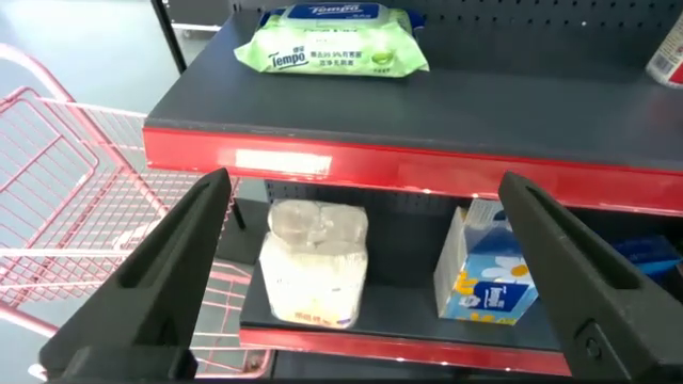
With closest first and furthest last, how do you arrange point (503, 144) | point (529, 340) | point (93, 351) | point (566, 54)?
point (93, 351)
point (503, 144)
point (566, 54)
point (529, 340)

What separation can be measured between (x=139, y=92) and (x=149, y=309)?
8.153ft

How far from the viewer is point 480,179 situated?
312mm

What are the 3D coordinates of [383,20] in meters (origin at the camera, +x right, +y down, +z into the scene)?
(0.044, -0.183, 0.362)

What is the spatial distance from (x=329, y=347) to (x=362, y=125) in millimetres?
453

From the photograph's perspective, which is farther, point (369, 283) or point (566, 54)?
point (369, 283)

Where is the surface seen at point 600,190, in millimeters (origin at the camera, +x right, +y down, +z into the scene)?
(227, -7, 306)

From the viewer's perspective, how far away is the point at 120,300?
0.243 feet

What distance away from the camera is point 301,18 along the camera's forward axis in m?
0.372

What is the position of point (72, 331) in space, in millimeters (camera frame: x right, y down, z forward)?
(-52, 26, 68)

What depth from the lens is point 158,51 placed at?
96.72 inches

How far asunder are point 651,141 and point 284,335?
22.75 inches

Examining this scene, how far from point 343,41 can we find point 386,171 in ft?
0.481

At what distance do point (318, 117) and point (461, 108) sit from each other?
5.68 inches

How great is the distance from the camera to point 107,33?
2.631m

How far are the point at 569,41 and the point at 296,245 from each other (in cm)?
48.8

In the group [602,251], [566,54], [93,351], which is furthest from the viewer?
[566,54]

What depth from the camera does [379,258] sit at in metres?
0.733

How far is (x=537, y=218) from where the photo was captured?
103 mm

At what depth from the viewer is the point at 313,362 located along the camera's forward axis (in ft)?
3.278

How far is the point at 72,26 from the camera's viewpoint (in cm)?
270.7

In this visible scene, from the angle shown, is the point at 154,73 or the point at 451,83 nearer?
the point at 451,83

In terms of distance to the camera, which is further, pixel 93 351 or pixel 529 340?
pixel 529 340
